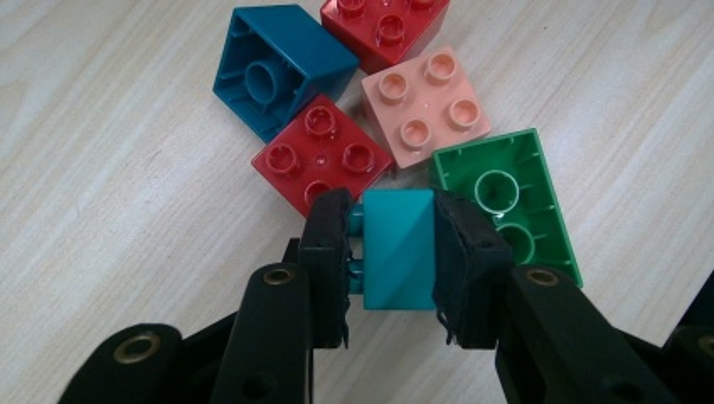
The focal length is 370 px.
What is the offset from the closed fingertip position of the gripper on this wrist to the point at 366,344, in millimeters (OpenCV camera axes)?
(-6, 41, 10)

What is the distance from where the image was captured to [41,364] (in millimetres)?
125

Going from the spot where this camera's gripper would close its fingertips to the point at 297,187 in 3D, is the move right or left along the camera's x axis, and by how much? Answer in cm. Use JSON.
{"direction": "left", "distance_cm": 2.8}

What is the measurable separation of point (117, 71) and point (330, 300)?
127 millimetres

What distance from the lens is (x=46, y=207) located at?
0.131m

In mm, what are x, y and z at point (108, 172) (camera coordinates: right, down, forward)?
(-91, -11, 133)

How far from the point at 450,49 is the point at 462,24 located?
33 millimetres

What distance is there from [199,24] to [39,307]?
0.118m

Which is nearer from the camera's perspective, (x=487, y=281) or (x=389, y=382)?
(x=487, y=281)

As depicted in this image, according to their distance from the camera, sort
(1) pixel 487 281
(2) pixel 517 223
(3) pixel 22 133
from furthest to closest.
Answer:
(3) pixel 22 133 > (2) pixel 517 223 > (1) pixel 487 281

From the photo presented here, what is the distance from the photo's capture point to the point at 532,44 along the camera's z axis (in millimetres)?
137

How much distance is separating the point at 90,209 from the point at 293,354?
119mm

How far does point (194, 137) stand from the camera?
13.4 centimetres

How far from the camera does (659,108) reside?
0.436 feet

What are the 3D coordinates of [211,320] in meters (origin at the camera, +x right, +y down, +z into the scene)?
(-0.050, 0.041, 0.126)

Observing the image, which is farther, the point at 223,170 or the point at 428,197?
the point at 223,170

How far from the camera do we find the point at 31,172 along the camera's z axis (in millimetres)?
133

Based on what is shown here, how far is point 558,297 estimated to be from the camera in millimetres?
63

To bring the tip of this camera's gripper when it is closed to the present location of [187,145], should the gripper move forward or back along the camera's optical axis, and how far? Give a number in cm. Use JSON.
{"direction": "forward", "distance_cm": 2.0}

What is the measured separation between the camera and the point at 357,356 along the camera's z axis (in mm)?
123

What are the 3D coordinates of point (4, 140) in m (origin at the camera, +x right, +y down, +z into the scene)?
(-0.131, -0.023, 0.135)

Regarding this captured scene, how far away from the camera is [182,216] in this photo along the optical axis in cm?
13.0

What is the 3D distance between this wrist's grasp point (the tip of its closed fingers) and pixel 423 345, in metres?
0.044

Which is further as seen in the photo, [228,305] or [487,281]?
[228,305]

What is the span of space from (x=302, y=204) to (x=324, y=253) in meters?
0.040

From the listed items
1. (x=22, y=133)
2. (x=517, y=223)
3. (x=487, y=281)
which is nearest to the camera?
(x=487, y=281)

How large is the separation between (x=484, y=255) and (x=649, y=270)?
0.314 feet
